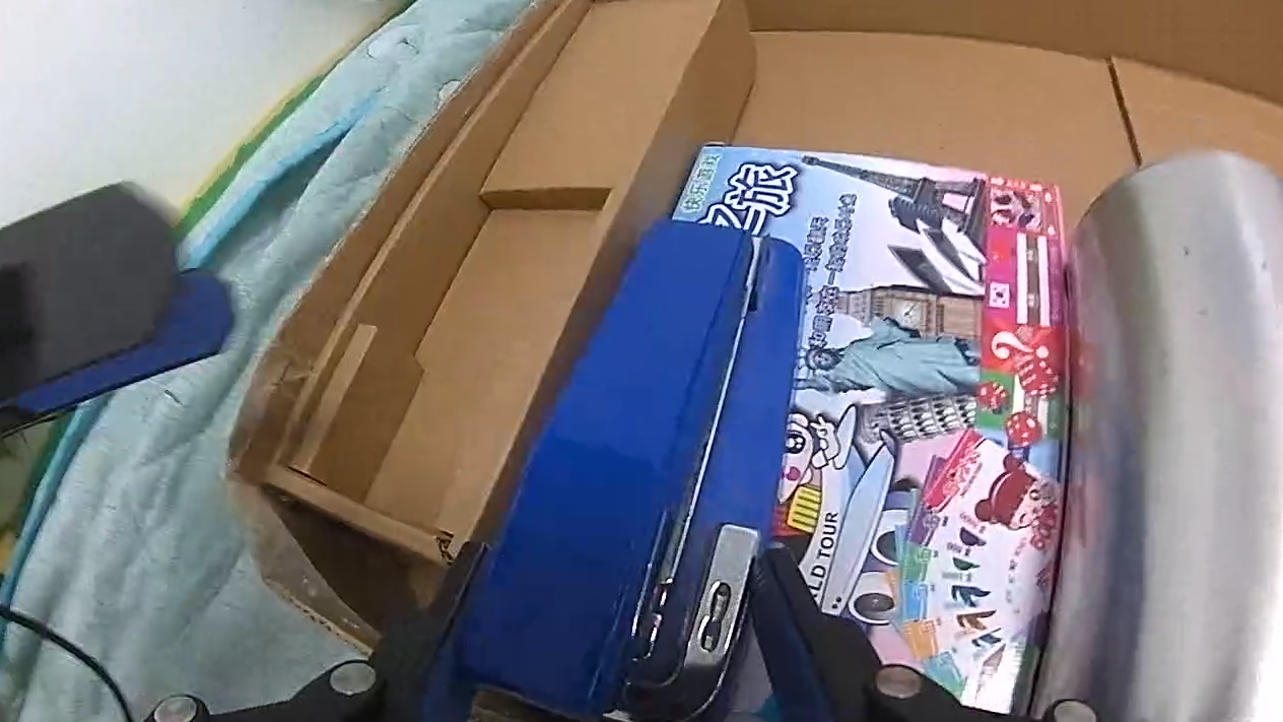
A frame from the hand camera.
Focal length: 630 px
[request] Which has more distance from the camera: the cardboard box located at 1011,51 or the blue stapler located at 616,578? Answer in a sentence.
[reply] Of the pair the blue stapler located at 616,578 and the cardboard box located at 1011,51, the one farther out is the cardboard box.
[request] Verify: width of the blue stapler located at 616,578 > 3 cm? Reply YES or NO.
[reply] YES
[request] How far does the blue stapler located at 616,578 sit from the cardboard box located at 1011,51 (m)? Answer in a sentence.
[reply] The direct distance between the cardboard box located at 1011,51 and the blue stapler located at 616,578 works out to 0.358 m.
